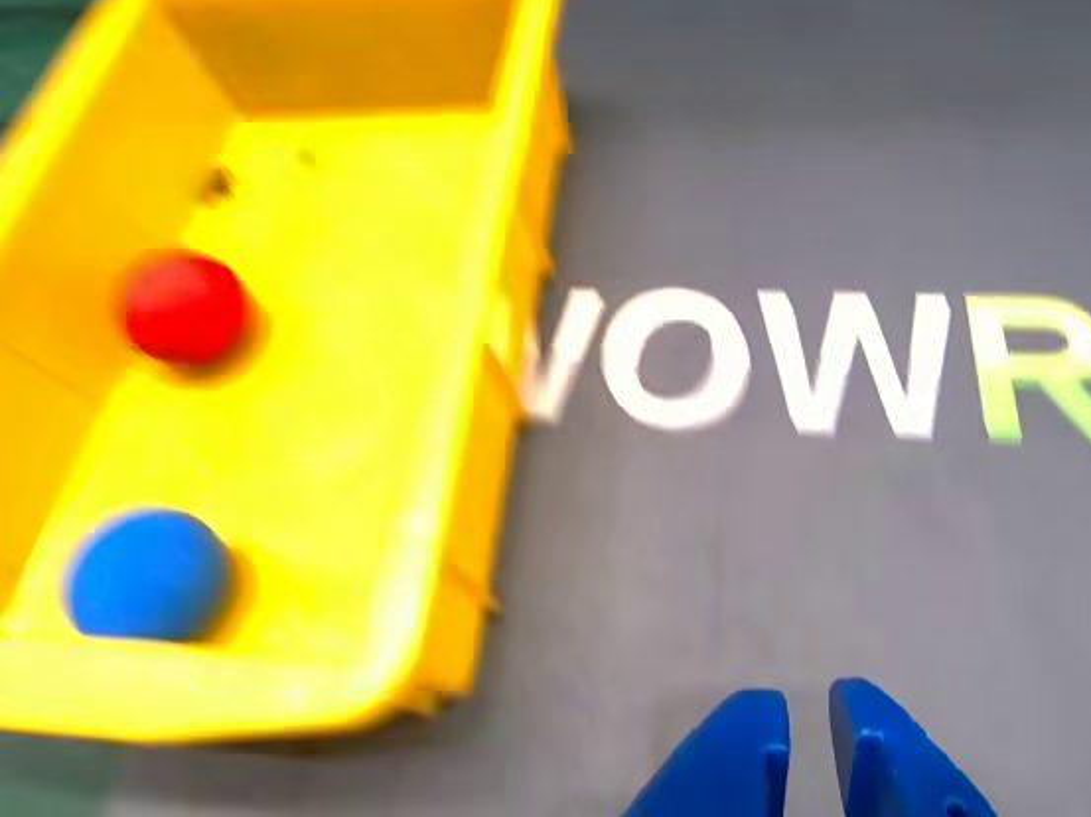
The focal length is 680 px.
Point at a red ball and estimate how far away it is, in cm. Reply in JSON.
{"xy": [186, 308], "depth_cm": 21.5}
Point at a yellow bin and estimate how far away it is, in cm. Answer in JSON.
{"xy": [326, 115], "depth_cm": 28.2}
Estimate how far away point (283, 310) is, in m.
0.242
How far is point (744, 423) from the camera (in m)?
0.213
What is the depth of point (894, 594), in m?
0.186
